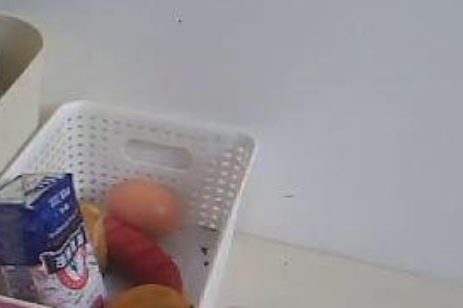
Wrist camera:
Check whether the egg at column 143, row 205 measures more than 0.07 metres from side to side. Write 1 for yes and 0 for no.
0
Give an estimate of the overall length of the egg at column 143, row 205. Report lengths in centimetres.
It comes to about 5.7 centimetres.
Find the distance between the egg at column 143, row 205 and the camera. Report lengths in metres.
Roughly 0.608 metres.
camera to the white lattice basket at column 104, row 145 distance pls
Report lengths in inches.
Estimated at 24.7 inches.
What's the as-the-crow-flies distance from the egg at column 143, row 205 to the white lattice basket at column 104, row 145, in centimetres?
approx 5.7 centimetres
